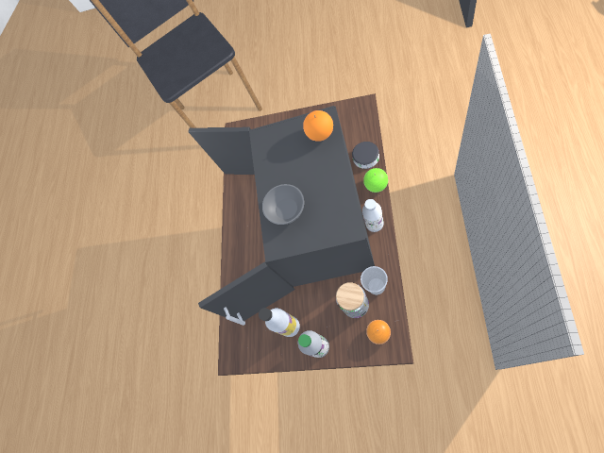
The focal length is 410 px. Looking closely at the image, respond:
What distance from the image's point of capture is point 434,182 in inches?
79.62

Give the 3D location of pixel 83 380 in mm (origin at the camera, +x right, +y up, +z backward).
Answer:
(-1123, -793, -2099)

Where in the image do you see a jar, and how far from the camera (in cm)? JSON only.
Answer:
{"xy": [352, 300], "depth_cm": 105.2}

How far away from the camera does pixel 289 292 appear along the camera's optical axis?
1.220m

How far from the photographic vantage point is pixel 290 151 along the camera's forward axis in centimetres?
109.0

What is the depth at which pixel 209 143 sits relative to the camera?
1.251m

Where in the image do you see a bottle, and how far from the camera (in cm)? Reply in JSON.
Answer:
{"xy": [279, 322], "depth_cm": 104.1}

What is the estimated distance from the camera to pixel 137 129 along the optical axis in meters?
2.636

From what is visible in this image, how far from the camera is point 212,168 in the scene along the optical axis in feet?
7.811

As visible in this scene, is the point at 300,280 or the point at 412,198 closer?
the point at 300,280

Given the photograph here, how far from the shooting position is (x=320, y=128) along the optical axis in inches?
40.13

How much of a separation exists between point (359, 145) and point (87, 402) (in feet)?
6.091

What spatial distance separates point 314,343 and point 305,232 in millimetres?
278

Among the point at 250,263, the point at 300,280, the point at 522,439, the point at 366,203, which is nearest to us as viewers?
the point at 366,203

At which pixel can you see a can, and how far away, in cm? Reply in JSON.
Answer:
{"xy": [365, 155], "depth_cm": 129.7}

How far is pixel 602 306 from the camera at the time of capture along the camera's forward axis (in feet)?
5.450

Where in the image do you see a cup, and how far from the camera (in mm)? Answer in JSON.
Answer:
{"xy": [374, 279], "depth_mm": 1181}

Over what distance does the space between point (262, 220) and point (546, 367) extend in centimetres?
136.2

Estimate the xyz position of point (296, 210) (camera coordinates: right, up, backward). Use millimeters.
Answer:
(-13, 39, -1017)

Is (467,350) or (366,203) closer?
(366,203)

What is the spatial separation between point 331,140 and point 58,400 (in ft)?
6.600
